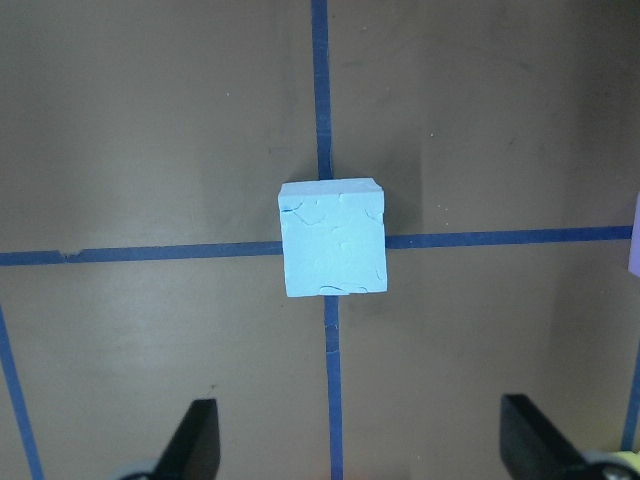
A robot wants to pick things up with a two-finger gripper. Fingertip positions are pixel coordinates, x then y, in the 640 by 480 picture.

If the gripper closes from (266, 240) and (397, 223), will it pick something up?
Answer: Yes

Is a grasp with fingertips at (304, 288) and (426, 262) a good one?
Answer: No

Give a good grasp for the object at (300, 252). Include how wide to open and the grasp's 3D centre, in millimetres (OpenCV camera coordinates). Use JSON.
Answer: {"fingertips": [[268, 236], [395, 228]], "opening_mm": 80, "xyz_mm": [6, -5, 295]}

